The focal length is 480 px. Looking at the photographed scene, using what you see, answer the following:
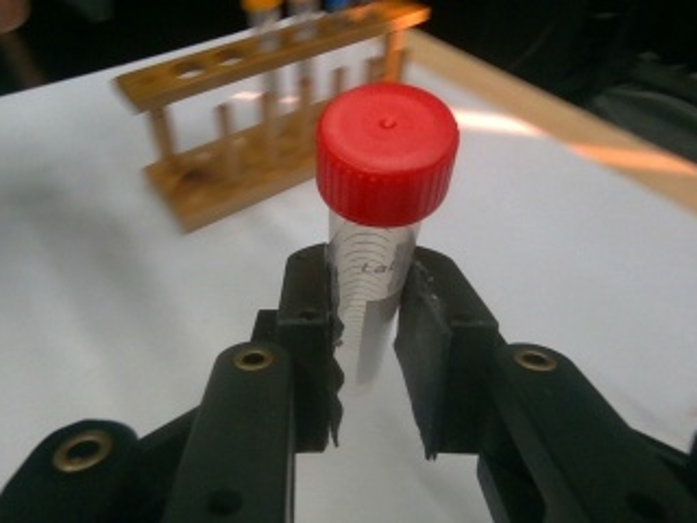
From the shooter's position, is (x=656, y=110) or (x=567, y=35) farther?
(x=656, y=110)

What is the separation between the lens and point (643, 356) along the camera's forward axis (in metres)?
0.269

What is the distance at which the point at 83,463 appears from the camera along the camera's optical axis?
53 millimetres

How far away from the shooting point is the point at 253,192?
0.327 metres

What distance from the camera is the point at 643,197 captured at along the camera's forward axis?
36.4cm

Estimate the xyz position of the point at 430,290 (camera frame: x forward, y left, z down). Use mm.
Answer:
(84, -14, 5)

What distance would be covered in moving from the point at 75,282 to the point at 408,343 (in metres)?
0.259

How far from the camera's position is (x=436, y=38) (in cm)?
151.0

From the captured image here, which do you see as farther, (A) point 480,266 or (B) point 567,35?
(B) point 567,35

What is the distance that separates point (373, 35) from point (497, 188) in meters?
0.147

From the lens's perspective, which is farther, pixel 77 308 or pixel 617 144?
pixel 617 144

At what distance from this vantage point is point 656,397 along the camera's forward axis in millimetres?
253

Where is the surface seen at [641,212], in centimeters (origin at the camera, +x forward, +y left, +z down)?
(35.2, -21.0, -3.5)

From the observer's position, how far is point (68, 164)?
1.164ft

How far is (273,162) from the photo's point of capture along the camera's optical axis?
1.095 ft

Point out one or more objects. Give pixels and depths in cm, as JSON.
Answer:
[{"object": "red cap", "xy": [386, 153], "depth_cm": 5.3}, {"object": "wooden rack", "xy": [275, 112], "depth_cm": 31.0}]

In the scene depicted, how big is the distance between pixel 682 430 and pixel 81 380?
0.303m

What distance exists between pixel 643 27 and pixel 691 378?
1.643m
